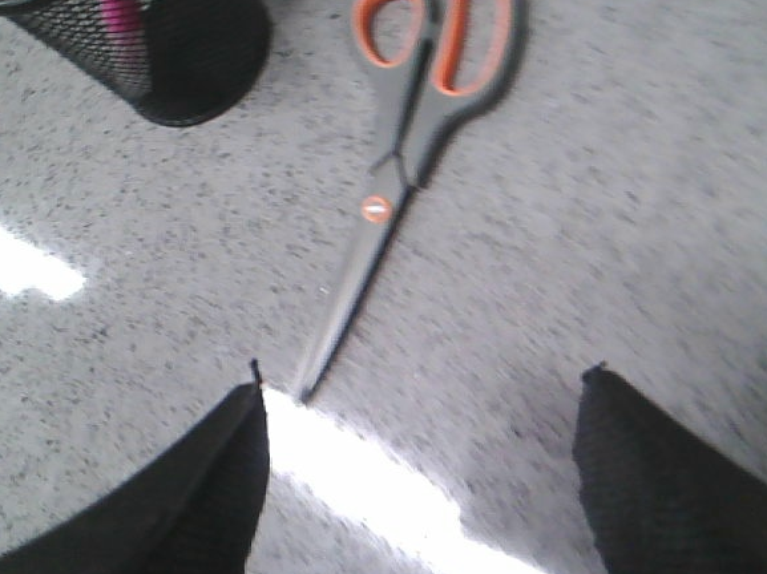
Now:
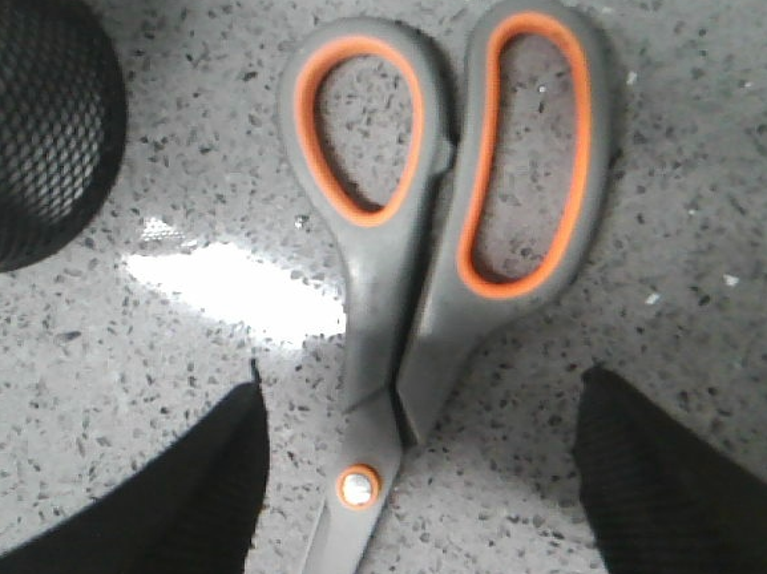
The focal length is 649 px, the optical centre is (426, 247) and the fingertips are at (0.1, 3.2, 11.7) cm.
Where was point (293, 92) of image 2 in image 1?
[355, 11]
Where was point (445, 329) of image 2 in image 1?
[426, 115]
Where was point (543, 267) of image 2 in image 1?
[483, 80]
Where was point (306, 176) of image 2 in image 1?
[358, 49]
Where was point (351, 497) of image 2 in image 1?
[372, 215]
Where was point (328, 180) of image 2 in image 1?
[370, 51]
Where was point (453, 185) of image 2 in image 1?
[437, 46]
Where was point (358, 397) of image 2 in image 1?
[377, 157]
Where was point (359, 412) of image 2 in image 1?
[378, 167]
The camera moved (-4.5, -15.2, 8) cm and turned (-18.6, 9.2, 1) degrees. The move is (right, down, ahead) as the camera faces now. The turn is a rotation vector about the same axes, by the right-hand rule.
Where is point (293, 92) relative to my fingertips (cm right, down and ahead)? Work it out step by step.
In image 1: (355, 11)
Lens distortion: small
Without the rotation = (355, 11) rotated by (18.6, -9.2, -1) degrees = (212, -284)
Parallax in y = -284 − 92 = -376 px
Pixels from centre = -284 − 247 = -531 px
Depth = (focal length × move down − pixels from centre × move ahead) ÷ parallax = (649 × (-15.2) − (-531) × 8) ÷ (-376) = (-9864.8 − (-4248)) ÷ (-376) = -5616.8 ÷ (-376) = 14.9 cm
Right of the camera = (x − centre x) × depth ÷ focal length = (293 − 426) × 14.9 ÷ 649 = -3.1 cm
Down from the camera = (y − centre y) × depth ÷ focal length = (92 − 247) × 14.9 ÷ 649 = -3.6 cm
From the fingertips = (right, down, depth) − fingertips = (-3.1, -3.6, 14.9) − (0.1, 3.2, 11.7) = (-3.2, -6.8, 3.2) cm
Is that point where the fingertips would close? no
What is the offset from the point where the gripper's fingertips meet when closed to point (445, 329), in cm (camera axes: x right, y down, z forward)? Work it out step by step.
In image 1: (426, 115)
Lens distortion: small
Without the rotation = (426, 115) rotated by (18.6, -9.2, -1) degrees = (308, -133)
Parallax in y = -133 − 329 = -462 px
Pixels from centre = -133 − 247 = -380 px
Depth = (focal length × move down − pixels from centre × move ahead) ÷ parallax = (649 × (-15.2) − (-380) × 8) ÷ (-462) = (-9864.8 − (-3040)) ÷ (-462) = -6824.8 ÷ (-462) = 14.8 cm
Right of the camera = (x − centre x) × depth ÷ focal length = (445 − 426) × 14.8 ÷ 649 = 0.4 cm
Down from the camera = (y − centre y) × depth ÷ focal length = (329 − 247) × 14.8 ÷ 649 = 1.9 cm
From the fingertips = (right, down, depth) − fingertips = (0.4, 1.9, 14.8) − (0.1, 3.2, 11.7) = (0.3, -1.3, 3.1) cm
Is that point where the fingertips would close? no
